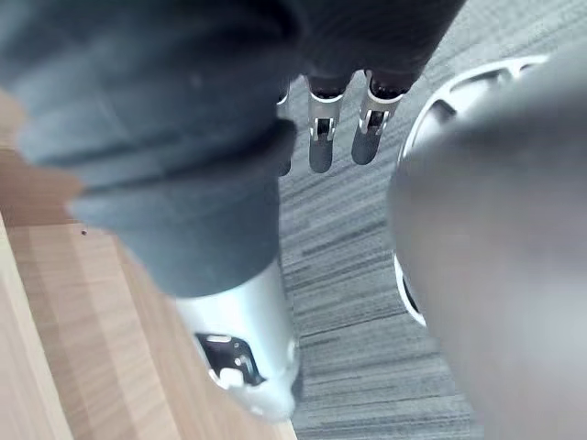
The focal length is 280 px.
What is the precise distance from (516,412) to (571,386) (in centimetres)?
3.1

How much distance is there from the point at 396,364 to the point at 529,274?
0.60 meters

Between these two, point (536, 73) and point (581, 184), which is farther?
point (536, 73)

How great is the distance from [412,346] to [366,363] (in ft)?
0.36

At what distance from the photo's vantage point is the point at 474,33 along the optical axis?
0.49 metres

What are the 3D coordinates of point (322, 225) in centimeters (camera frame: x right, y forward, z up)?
(8.5, 64.2, 1.3)

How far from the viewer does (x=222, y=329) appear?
5.3 centimetres

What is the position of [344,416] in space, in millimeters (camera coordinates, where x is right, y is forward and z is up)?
(140, 662, -445)

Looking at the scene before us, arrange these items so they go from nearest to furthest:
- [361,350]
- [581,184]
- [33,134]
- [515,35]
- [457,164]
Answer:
[33,134] < [581,184] < [457,164] < [515,35] < [361,350]

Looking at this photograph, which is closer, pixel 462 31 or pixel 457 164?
pixel 457 164

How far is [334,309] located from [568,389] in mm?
583

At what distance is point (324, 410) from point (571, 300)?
0.74m

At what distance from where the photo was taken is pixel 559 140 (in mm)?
85

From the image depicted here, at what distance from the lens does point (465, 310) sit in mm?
117

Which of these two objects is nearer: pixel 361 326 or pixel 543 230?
pixel 543 230

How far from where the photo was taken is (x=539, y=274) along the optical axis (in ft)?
0.28

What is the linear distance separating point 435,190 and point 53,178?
635mm

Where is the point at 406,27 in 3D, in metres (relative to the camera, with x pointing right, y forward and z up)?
(0.021, 0.048, 0.035)

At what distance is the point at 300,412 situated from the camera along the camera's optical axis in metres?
0.71

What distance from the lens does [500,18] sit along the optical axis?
46.8cm

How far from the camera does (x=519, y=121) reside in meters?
0.10

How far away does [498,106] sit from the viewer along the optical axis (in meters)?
0.12

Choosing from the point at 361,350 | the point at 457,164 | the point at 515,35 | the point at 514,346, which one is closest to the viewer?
the point at 514,346
